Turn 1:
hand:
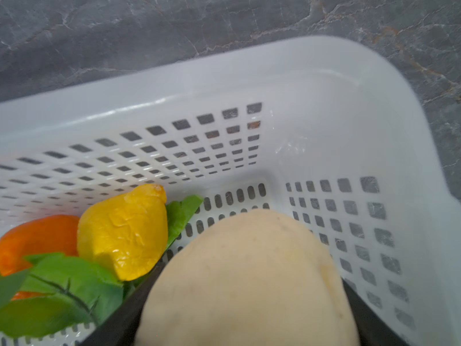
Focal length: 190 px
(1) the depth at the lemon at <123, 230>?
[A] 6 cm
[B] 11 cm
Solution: [B] 11 cm
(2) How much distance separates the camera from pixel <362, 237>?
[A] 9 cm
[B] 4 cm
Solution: [A] 9 cm
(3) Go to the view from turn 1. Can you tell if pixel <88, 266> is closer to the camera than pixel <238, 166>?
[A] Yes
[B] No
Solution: [A] Yes
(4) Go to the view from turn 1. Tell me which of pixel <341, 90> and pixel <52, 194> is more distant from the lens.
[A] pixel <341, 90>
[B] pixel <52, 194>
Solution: [B] pixel <52, 194>
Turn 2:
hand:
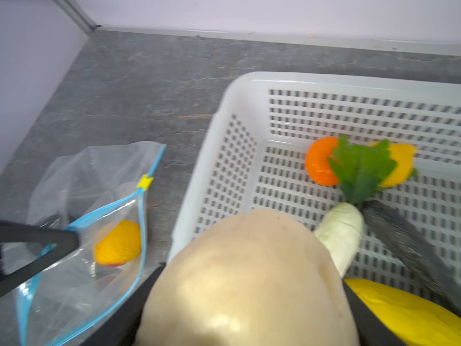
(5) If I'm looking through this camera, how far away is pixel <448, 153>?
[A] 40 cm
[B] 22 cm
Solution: [B] 22 cm
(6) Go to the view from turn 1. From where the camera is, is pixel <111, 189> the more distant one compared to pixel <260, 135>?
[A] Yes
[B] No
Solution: [A] Yes
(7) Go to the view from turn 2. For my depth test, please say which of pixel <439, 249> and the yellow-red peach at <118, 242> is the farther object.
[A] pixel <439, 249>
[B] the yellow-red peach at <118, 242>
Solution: [B] the yellow-red peach at <118, 242>
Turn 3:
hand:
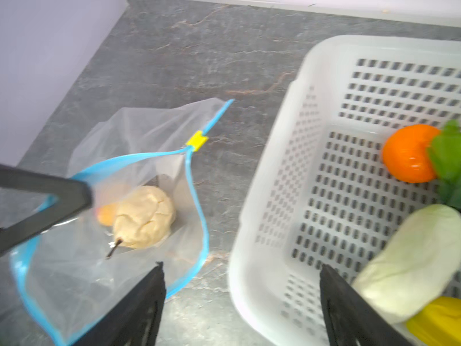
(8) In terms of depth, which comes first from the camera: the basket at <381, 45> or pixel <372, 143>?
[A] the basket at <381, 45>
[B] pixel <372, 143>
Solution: [A] the basket at <381, 45>
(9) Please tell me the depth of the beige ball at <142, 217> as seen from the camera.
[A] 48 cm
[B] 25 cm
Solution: [B] 25 cm
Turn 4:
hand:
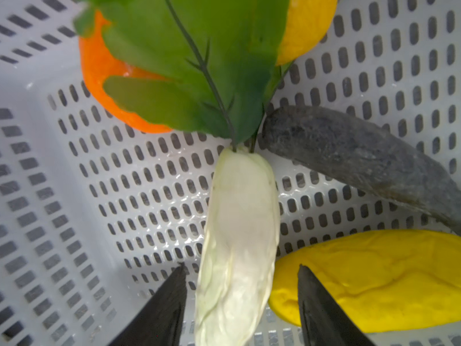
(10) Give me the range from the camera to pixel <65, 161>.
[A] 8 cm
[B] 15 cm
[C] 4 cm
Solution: [B] 15 cm
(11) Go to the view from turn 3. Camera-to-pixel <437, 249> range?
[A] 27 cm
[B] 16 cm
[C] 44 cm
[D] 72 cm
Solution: [B] 16 cm
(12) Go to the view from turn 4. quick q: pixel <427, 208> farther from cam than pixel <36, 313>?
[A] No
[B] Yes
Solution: [A] No
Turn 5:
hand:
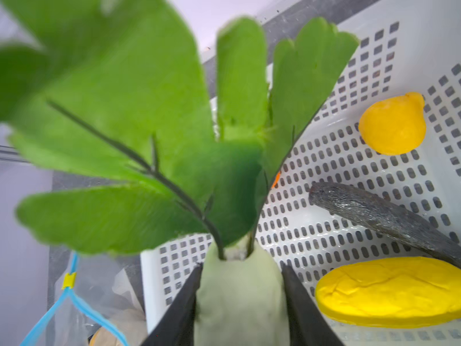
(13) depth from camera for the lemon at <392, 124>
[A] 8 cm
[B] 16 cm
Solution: [B] 16 cm
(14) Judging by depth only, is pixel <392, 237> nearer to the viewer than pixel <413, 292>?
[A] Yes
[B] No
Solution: [B] No
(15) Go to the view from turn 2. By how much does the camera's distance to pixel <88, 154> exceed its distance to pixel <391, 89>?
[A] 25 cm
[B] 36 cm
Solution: [A] 25 cm
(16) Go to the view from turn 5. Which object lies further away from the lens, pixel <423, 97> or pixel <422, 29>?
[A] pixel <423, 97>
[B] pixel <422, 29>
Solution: [A] pixel <423, 97>
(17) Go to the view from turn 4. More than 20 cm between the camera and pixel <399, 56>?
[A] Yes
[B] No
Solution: [B] No
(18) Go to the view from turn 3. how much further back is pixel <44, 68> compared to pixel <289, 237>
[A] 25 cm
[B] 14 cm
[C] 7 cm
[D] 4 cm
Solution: [A] 25 cm
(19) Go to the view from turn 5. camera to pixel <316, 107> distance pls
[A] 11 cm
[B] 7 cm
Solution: [B] 7 cm
